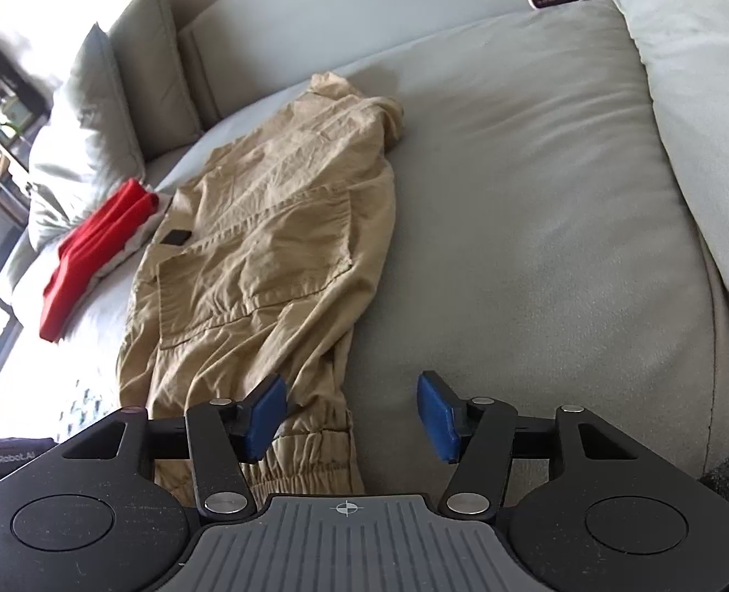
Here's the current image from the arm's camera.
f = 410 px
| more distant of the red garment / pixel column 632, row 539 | the red garment |
